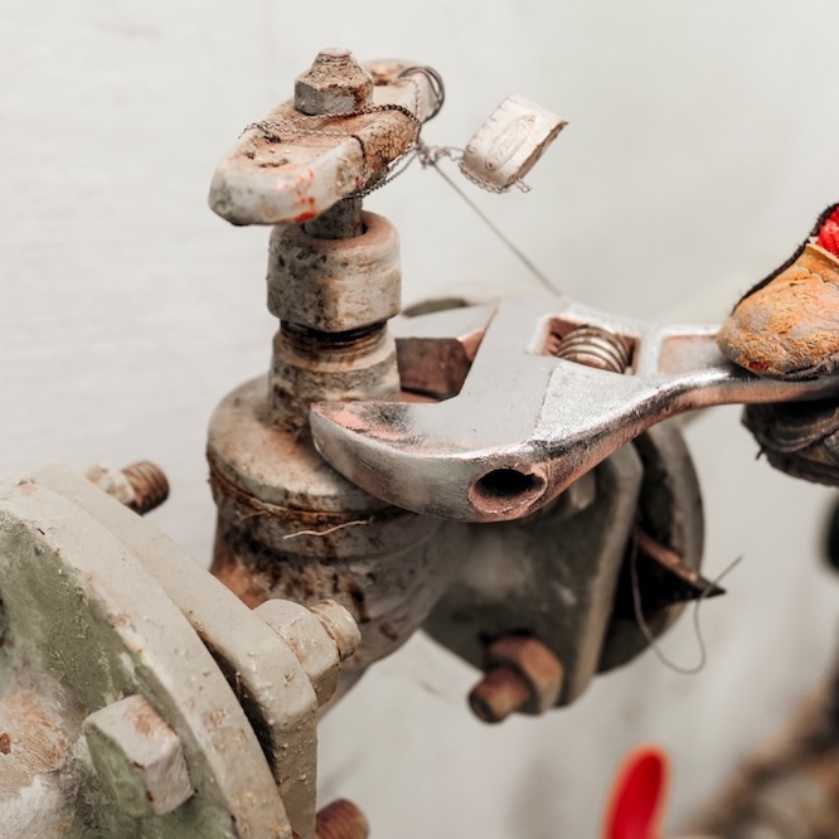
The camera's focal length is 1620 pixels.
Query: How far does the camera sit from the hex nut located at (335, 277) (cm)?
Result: 41.3 cm
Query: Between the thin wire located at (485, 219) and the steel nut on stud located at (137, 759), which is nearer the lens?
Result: the steel nut on stud
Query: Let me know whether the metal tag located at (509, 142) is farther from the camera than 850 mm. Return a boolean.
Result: false
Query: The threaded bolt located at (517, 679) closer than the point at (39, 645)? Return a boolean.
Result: false
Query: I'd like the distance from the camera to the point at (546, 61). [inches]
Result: 26.1 in
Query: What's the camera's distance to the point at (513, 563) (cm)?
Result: 53.0 cm
